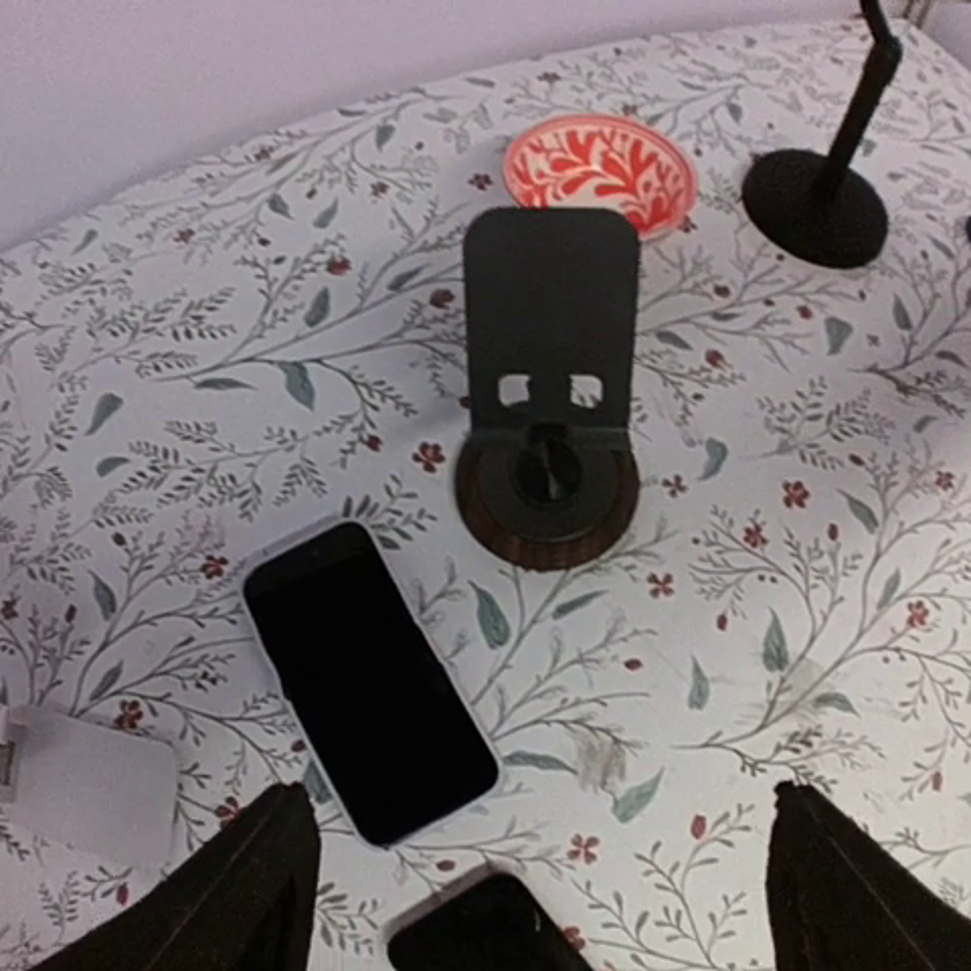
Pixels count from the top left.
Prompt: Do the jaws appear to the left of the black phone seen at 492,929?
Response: no

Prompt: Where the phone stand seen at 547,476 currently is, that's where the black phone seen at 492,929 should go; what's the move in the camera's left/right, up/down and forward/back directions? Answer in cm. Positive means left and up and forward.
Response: (-2.5, +19.9, +8.3)

